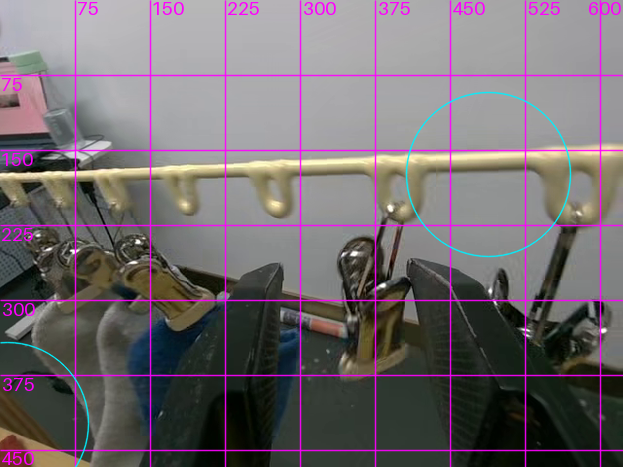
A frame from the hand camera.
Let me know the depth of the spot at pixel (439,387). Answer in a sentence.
The range from the camera to the spot at pixel (439,387) is 3.2 inches.

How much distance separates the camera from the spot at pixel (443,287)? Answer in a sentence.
The spot at pixel (443,287) lies at roughly 3.2 inches from the camera.

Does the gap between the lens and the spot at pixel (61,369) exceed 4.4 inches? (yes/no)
yes

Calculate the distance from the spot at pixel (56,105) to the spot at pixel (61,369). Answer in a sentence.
The segment joining the spot at pixel (56,105) and the spot at pixel (61,369) has a length of 45.6 inches.

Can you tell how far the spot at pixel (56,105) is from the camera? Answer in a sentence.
From where the picture was taken, the spot at pixel (56,105) is about 42.5 inches away.

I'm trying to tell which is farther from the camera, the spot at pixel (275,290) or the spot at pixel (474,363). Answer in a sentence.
Depth comparison of the spot at pixel (275,290) and the spot at pixel (474,363): the farther is the spot at pixel (275,290).

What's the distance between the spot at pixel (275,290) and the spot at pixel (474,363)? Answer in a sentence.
The real-world distance between the spot at pixel (275,290) and the spot at pixel (474,363) is approximately 1.8 inches.

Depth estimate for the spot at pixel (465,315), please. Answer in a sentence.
From the lens, the spot at pixel (465,315) is about 2.8 inches away.

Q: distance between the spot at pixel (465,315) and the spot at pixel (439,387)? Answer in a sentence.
The segment joining the spot at pixel (465,315) and the spot at pixel (439,387) has a length of 0.8 inches.

